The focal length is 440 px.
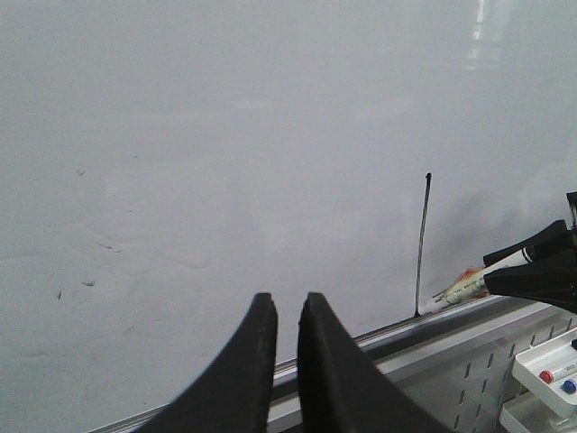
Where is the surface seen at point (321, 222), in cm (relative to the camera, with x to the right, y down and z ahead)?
(2.5, 1.9, 34.8)

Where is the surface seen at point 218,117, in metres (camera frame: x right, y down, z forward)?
(-0.045, -0.051, 0.282)

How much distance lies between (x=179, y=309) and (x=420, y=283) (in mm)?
235

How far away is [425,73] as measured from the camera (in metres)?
0.348

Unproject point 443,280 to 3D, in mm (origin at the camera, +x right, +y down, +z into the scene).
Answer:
(154, 83, 447)

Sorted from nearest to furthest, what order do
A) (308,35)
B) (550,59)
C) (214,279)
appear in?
(308,35), (214,279), (550,59)

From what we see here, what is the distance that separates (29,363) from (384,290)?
0.926 feet

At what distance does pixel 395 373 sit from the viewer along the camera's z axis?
45.3cm

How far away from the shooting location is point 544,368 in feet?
1.949

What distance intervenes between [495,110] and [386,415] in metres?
0.388

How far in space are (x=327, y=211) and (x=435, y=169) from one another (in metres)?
0.110

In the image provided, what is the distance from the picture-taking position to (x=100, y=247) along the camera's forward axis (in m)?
0.274

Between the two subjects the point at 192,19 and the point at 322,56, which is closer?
the point at 192,19

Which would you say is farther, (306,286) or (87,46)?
(306,286)

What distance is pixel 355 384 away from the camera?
0.241 feet

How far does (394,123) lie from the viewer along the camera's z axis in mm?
349

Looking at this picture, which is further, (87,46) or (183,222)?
(183,222)

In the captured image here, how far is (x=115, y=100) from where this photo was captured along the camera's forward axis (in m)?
0.251

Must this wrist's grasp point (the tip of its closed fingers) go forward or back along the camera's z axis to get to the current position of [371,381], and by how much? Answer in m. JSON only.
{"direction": "back", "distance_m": 0.041}

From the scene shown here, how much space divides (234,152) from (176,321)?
0.418 feet

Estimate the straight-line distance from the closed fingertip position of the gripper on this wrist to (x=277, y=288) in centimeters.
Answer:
23.7

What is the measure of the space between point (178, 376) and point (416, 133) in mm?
264

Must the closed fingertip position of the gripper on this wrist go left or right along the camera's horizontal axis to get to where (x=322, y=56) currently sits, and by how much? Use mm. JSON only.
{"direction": "right", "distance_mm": 23}

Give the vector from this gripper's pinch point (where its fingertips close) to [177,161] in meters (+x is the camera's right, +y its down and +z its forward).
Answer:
(-0.070, -0.056, 0.162)

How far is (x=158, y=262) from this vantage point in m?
0.295

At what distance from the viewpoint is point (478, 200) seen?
0.428m

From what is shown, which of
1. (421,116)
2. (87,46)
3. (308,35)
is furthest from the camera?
(421,116)
